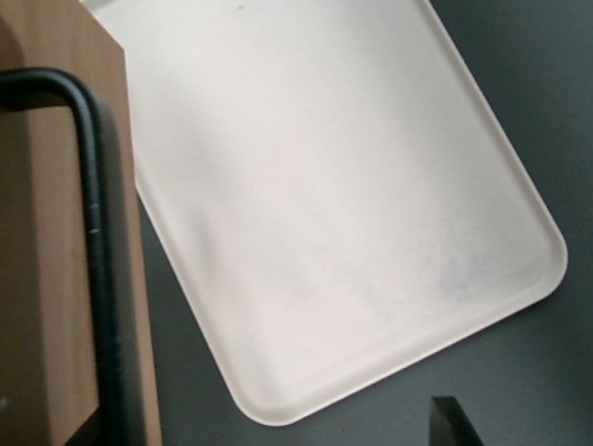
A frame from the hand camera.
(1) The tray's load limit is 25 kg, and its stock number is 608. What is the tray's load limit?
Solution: 25 kg
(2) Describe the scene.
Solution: An empty, off-white tray with rounded corners lies at an angle on a dark surface. On the left, a brown wood-like object with a black handle partly covers the view. A small dark shape pokes in at the bottom edge.
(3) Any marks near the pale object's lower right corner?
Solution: Faint greyish smudges
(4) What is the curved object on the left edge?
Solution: It is a black handle in front of a brown wood-like surface.
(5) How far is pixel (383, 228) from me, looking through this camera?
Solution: 39.3 cm
